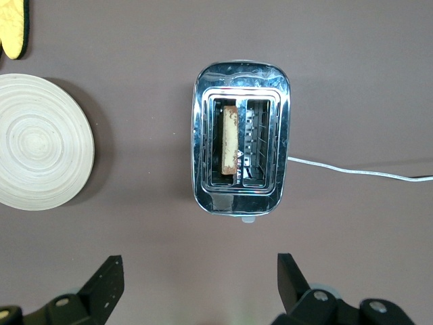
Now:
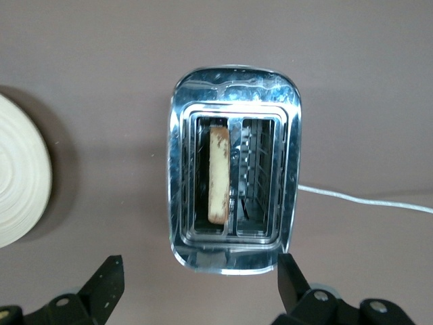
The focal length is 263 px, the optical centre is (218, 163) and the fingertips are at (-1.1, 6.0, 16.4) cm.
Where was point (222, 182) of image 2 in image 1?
[232, 142]
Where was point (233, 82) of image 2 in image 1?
[240, 73]
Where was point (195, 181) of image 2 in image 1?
[212, 146]
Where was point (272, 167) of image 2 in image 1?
[269, 135]
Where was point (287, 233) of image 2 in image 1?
[280, 184]
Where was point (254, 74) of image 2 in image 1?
[256, 67]
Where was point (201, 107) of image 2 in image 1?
[217, 91]
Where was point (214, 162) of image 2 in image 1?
[227, 129]
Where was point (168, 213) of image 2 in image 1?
[192, 170]
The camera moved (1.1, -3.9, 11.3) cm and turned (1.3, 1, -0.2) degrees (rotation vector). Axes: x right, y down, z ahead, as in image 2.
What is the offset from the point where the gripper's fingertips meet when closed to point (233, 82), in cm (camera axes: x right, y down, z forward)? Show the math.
In image 1: (240, 73)
Lens distortion: small
Corrected for the turn = (240, 73) rotated by (-1.3, -1, 0.2) degrees = (236, 80)
Disparity in x = 236 - 233 = 3 px, too small to triangulate
Depth ≈ 28.5 cm
Right of the camera = (x - centre x) × depth / focal length = (233 - 218) × 28.5 / 263 = 1.6 cm
Down from the camera = (y - centre y) × depth / focal length = (82 - 163) × 28.5 / 263 = -8.8 cm
From the fingertips = (right, down, depth) - fingertips = (1.6, -8.8, 28.5) - (-1.1, 6.0, 16.4) = (2.7, -14.8, 12.1) cm
Would the fingertips close on that exact spot? no
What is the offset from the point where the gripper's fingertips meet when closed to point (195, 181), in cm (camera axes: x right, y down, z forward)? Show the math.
In image 1: (212, 146)
Lens distortion: small
Corrected for the turn = (212, 146) rotated by (-1.3, -1, 0.2) degrees = (207, 152)
Disparity in y = 152 - 181 = -29 px
Pixels from centre = 152 - 163 = -11 px
Depth = (focal length × move down - pixels from centre × move ahead) / disparity = (263 × (-3.9) - (-11) × 11.3) / (-29) = (-1025.7 - (-124.3)) / (-29) = -901.4 / (-29) = 31.1 cm
Right of the camera = (x - centre x) × depth / focal length = (195 - 218) × 31.1 / 263 = -2.7 cm
Down from the camera = (y - centre y) × depth / focal length = (181 - 163) × 31.1 / 263 = 2.1 cm
From the fingertips = (right, down, depth) - fingertips = (-2.7, 2.1, 31.1) - (-1.1, 6.0, 16.4) = (-1.6, -3.9, 14.7) cm
Would the fingertips close on that exact spot? no
